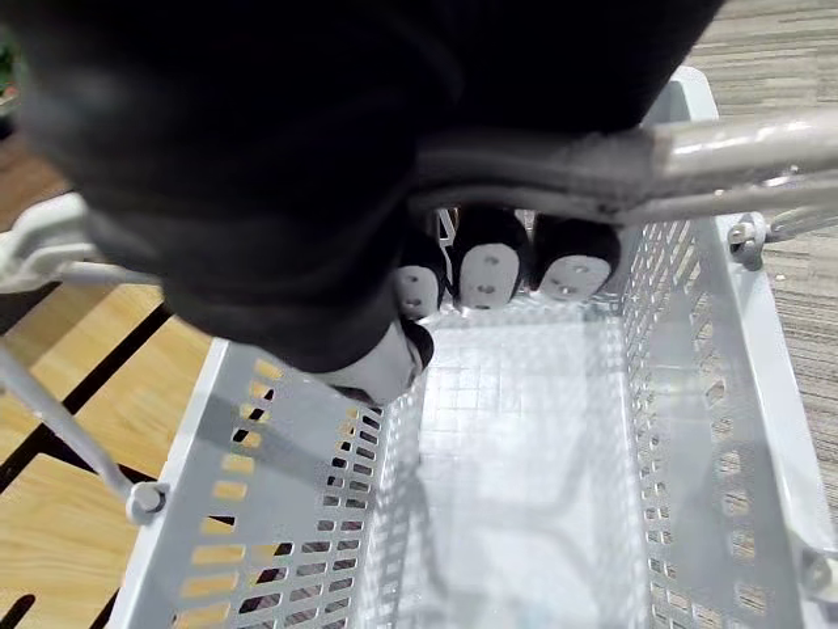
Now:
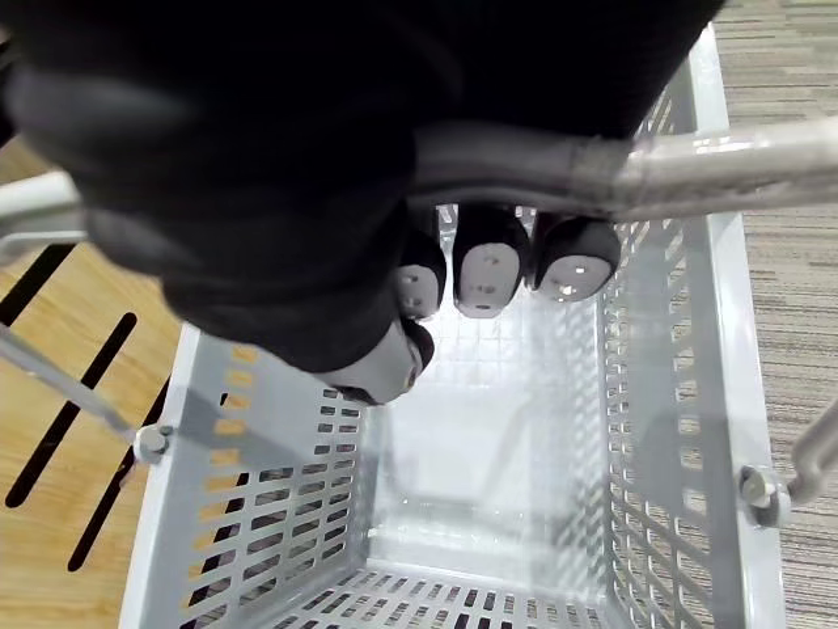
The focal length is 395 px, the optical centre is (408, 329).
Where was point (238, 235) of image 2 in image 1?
on the gripper
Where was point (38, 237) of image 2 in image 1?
on the gripper
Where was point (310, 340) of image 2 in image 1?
on the gripper
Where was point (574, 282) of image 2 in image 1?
on the gripper
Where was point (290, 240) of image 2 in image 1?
on the gripper
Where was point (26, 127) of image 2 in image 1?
on the gripper
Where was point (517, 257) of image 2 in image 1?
on the gripper
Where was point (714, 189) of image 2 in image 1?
on the gripper
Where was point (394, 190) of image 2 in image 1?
on the gripper
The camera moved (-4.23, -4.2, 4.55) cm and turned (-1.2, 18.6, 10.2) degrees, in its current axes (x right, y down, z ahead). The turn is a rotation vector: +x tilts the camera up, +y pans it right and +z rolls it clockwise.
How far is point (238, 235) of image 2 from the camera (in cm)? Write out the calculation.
In image 1: it moves with the camera, so can't triangulate
Depth ≈ 4.9 cm
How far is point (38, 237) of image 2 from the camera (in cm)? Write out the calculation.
In image 1: it moves with the camera, so can't triangulate
Depth ≈ 8.7 cm
